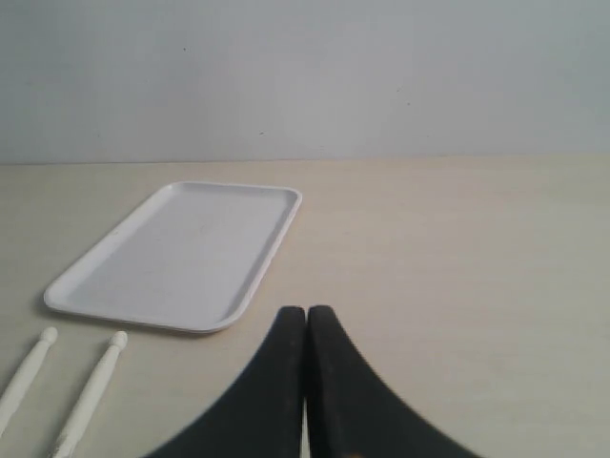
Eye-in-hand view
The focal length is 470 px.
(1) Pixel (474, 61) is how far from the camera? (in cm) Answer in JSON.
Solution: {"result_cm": 59.4}
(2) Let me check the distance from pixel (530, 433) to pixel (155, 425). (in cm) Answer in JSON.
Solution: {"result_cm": 24.5}
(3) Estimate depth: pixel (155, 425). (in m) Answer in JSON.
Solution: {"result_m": 0.321}
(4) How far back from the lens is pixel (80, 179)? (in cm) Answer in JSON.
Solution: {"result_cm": 67.2}
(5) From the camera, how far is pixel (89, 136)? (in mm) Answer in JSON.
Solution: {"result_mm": 695}
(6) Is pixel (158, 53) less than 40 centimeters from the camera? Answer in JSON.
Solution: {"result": false}
